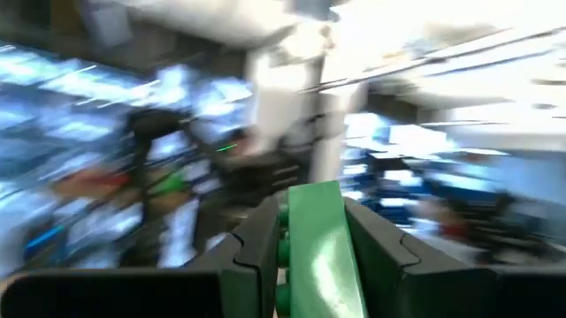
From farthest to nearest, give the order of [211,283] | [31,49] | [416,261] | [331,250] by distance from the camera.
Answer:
[31,49] → [331,250] → [416,261] → [211,283]

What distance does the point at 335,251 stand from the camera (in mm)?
81

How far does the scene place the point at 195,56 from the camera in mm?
3268

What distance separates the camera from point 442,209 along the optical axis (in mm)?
3985

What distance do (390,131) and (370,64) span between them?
1.018 metres

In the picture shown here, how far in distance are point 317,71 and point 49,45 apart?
284.8 cm

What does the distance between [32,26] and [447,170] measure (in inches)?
196.72

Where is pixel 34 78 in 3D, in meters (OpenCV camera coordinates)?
(-2.366, -0.788, 2.671)

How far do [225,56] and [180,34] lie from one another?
1.729 ft

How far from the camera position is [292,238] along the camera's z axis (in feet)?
0.282

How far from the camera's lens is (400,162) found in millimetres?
3992

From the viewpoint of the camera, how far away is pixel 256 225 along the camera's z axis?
7.9 centimetres

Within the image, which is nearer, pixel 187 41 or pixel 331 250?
pixel 331 250

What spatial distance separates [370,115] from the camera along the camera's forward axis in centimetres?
389.7

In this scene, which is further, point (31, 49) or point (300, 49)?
point (300, 49)

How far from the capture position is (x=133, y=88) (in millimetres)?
3026

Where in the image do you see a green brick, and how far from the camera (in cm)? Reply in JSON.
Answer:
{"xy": [320, 247], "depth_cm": 8.2}

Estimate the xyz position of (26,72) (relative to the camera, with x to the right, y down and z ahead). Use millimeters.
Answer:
(-2411, -830, 2648)
